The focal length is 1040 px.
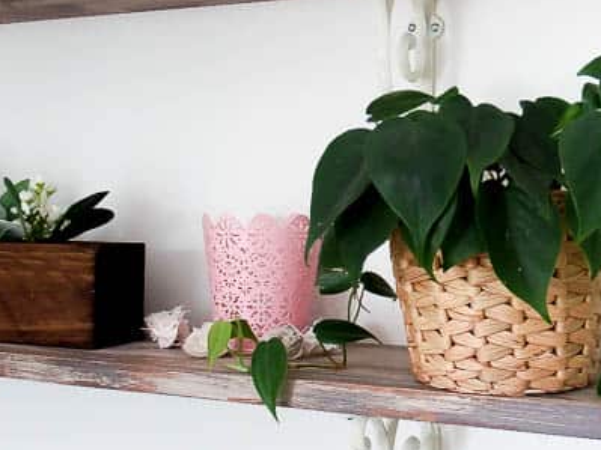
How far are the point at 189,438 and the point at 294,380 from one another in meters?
0.34

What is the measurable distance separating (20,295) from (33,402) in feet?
0.89

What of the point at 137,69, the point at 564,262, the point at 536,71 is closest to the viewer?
the point at 564,262

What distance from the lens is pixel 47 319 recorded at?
0.97 meters

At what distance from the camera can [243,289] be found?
919 millimetres

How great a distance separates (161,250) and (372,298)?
0.25m

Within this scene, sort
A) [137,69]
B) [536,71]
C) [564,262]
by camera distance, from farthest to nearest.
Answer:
[137,69]
[536,71]
[564,262]

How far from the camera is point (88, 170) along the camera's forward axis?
1.17 metres

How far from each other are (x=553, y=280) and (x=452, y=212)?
9 centimetres

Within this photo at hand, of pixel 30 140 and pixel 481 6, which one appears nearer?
pixel 481 6

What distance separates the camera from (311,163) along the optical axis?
1041 millimetres

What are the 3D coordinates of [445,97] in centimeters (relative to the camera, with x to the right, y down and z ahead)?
(10, -9, 74)

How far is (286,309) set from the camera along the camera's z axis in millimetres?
926

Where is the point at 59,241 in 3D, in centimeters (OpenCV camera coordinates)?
(-23, 2, 102)

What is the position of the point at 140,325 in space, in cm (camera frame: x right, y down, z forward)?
(-16, 10, 104)

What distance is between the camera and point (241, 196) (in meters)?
1.08

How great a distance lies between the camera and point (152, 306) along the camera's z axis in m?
1.12

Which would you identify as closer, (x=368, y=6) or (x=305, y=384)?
(x=305, y=384)

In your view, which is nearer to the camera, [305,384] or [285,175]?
[305,384]

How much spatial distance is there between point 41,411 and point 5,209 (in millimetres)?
275

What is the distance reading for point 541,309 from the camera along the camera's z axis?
676mm

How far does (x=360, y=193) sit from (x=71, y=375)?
1.12 ft

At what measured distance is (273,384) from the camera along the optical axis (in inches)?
31.1
